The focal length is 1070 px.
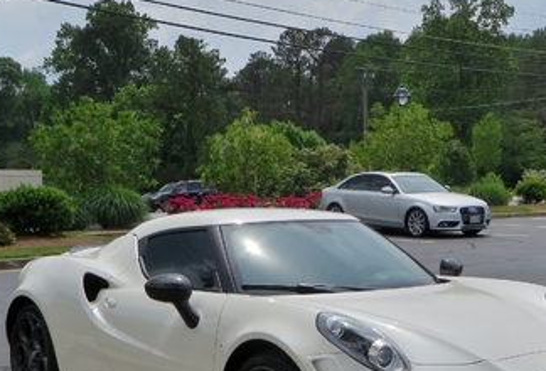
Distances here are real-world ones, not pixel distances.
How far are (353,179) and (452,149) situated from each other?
24608mm

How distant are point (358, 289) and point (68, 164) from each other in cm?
2731

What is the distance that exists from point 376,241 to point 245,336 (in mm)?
1509

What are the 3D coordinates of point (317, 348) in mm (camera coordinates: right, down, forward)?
(210, 767, 5005)

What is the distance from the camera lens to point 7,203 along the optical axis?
904 inches

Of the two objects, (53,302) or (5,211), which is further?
(5,211)

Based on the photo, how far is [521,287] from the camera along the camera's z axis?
6.34 metres

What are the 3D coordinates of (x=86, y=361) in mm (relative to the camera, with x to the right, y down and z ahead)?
(-1147, 1089, 6650)

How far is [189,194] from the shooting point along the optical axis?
169 ft

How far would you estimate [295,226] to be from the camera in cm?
631

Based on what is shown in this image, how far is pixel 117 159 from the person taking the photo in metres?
32.4

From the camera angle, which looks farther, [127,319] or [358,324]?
[127,319]

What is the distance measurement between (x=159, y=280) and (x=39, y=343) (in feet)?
6.22

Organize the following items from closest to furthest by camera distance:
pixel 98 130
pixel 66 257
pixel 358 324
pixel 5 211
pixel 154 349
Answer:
1. pixel 358 324
2. pixel 154 349
3. pixel 66 257
4. pixel 5 211
5. pixel 98 130

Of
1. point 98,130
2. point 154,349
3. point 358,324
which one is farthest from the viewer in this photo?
point 98,130

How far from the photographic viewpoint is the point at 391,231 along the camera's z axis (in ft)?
84.0

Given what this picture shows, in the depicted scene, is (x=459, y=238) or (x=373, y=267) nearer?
(x=373, y=267)

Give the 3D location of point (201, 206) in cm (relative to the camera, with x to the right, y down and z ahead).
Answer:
(-158, 47, 2393)

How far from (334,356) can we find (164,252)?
1881mm

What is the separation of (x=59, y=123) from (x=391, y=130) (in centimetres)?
1263

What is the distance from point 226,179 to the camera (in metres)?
32.2

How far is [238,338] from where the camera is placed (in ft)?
17.7

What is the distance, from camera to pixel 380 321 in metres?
5.14
